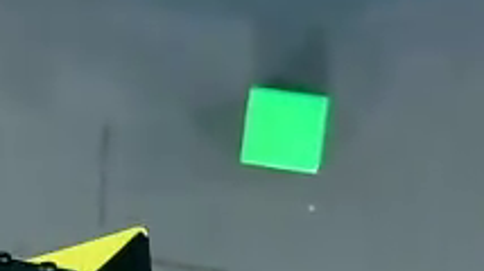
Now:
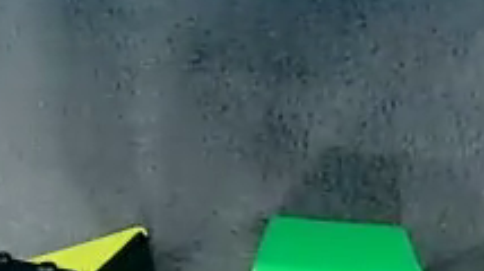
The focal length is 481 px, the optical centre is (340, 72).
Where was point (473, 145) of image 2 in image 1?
[369, 57]
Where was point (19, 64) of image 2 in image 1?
[134, 13]
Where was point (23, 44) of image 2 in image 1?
[138, 3]
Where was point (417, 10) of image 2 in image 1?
out of view
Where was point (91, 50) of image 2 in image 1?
[178, 7]
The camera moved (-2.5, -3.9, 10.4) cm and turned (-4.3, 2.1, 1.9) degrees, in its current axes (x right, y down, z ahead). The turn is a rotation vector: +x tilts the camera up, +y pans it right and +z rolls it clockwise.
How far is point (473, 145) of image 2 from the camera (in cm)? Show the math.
Same point in image 1: (369, 57)
Lens distortion: too large to triangulate
Depth by eye ≈ 10.3 cm
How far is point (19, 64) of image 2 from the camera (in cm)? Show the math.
Same point in image 1: (134, 13)
Lens distortion: too large to triangulate
Depth by eye ≈ 10.2 cm
